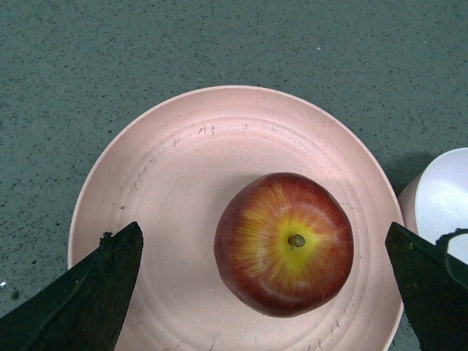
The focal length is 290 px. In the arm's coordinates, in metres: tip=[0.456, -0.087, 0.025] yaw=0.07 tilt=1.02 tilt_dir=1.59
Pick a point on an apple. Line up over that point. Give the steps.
Apple: at (285, 245)
Where the gripper would land: (244, 262)
Gap right in the picture: about 0.020 m
Gap up in the picture: about 0.009 m
Picture right, in the arm's axes = (cos(yaw), sin(yaw)) = (cos(0.07), sin(0.07)) = (0.998, 0.070)
Picture up, in the arm's axes = (-sin(yaw), cos(yaw)) = (-0.070, 0.998)
Move = gap right * picture right + gap up * picture up = 0.020 * (0.998, 0.070) + 0.009 * (-0.070, 0.998) = (0.019, 0.010) m
Goal = tip + move = (0.456, -0.087) + (0.019, 0.010) = (0.475, -0.077) m
Length of the move = sqrt(0.019^2 + 0.010^2) = 0.021 m
Lined up to begin with (within 0.02 m)? 0.021 >= 0.02, so no
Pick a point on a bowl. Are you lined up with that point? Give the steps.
Bowl: at (433, 201)
Where the gripper would land: (244, 262)
Gap right in the picture: about 0.170 m
Gap up in the picture: about 0.070 m
Picture right, in the arm's axes = (cos(yaw), sin(yaw)) = (cos(0.07), sin(0.07)) = (0.998, 0.070)
Picture up, in the arm's axes = (-sin(yaw), cos(yaw)) = (-0.070, 0.998)
Move = gap right * picture right + gap up * picture up = 0.170 * (0.998, 0.070) + 0.070 * (-0.070, 0.998) = (0.165, 0.082) m
Goal = tip + move = (0.456, -0.087) + (0.165, 0.082) = (0.621, -0.005) m
Length of the move = sqrt(0.165^2 + 0.082^2) = 0.184 m
Lined up (within 0.02 m)? 0.184 >= 0.02, so no
